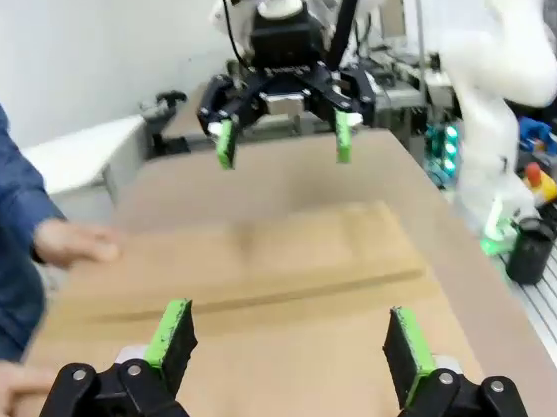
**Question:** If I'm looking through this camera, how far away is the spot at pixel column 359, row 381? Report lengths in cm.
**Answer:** 20.0

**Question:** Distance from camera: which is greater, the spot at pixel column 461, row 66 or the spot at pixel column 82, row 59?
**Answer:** spot at pixel column 82, row 59

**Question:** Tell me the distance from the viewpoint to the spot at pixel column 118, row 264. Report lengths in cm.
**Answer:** 33.8

